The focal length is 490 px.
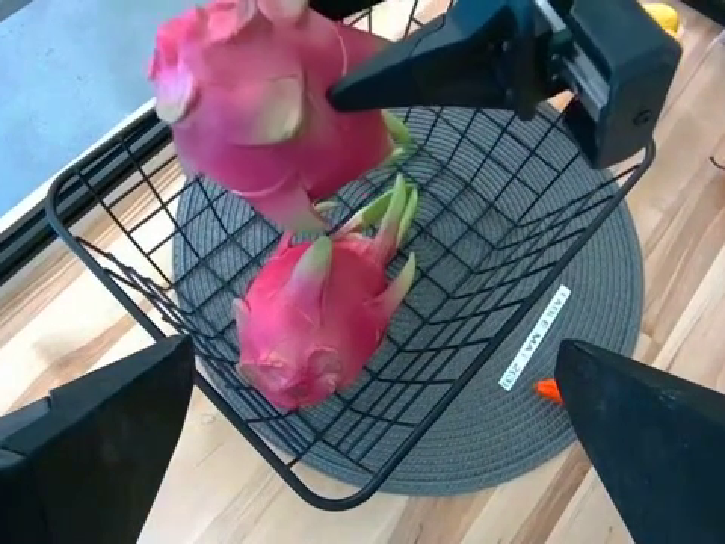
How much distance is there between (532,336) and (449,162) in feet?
0.524

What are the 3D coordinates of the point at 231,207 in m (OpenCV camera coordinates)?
(-0.105, -0.052, 0.390)

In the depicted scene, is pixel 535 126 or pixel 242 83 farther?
pixel 535 126

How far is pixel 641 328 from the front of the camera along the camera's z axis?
390mm

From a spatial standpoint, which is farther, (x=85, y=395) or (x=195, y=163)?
(x=195, y=163)

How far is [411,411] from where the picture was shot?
34.9 centimetres

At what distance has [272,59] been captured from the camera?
0.596ft

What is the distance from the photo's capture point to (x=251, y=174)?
203 mm

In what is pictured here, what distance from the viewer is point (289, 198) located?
21.5 centimetres

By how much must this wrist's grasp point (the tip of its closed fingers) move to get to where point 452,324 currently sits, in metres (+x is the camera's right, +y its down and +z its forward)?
(0.062, 0.020, 0.265)

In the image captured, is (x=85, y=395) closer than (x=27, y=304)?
Yes

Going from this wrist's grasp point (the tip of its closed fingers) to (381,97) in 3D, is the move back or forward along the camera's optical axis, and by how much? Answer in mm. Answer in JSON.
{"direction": "forward", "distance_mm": 87}

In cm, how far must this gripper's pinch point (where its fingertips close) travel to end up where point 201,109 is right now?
12.7

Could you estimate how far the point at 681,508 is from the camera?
0.076 metres

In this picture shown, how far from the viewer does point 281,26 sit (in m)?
0.180

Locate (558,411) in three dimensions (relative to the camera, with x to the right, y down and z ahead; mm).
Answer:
(142, 101, 359)

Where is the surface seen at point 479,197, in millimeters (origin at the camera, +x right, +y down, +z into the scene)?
(98, -63, 415)

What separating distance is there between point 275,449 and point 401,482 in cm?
8.9

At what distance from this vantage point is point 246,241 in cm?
38.1

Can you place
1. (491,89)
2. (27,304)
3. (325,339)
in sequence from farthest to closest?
(27,304), (325,339), (491,89)

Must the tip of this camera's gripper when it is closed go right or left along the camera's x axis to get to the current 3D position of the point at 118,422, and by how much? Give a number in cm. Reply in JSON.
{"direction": "left", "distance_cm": 4.3}

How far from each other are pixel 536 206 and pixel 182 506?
353mm

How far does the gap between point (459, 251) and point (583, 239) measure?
5.41 inches

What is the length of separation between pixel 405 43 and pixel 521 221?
25.3 cm

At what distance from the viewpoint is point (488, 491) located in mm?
336

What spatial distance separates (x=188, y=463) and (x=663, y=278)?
0.393m

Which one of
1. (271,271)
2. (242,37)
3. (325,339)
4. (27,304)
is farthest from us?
(27,304)
